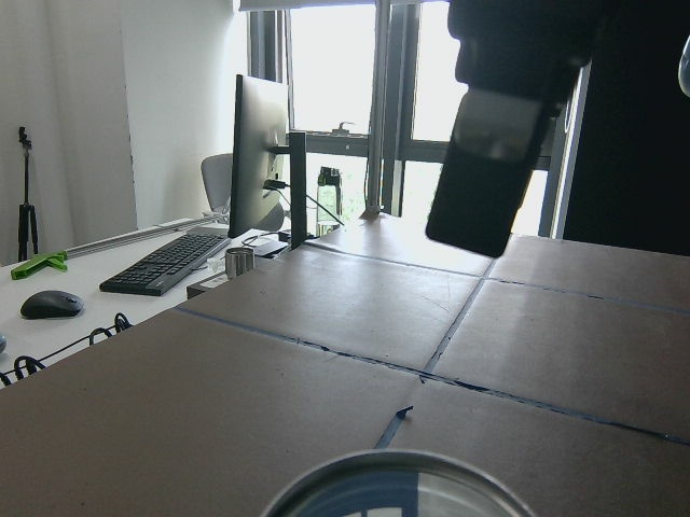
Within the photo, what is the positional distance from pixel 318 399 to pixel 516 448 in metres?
0.207

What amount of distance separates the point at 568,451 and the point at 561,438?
0.020m

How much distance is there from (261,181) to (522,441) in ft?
2.826

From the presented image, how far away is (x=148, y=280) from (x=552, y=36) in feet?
3.587

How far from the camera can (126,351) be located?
0.631 m

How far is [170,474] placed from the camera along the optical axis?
1.412 ft

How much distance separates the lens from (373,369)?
2.006 feet

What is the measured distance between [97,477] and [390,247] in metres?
0.806

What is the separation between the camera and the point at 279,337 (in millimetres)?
686

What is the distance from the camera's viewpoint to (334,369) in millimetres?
608

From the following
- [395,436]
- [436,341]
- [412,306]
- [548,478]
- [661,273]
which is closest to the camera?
[548,478]

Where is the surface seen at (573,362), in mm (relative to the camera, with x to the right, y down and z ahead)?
(294, 131, 647)

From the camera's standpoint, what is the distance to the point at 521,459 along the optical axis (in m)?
0.464

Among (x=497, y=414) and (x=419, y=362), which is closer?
(x=497, y=414)

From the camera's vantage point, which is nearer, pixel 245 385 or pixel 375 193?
pixel 245 385

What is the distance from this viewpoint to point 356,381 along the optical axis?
583 millimetres

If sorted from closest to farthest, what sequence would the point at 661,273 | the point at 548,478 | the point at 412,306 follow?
the point at 548,478 < the point at 412,306 < the point at 661,273

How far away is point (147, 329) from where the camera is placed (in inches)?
27.42

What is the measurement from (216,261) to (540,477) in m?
0.897

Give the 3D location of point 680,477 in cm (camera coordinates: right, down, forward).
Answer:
(30.1, 19.4, 44.6)

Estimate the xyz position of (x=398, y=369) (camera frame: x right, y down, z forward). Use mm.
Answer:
(65, 133, 614)

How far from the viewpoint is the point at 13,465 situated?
0.432 metres

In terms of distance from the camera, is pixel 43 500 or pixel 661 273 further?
pixel 661 273
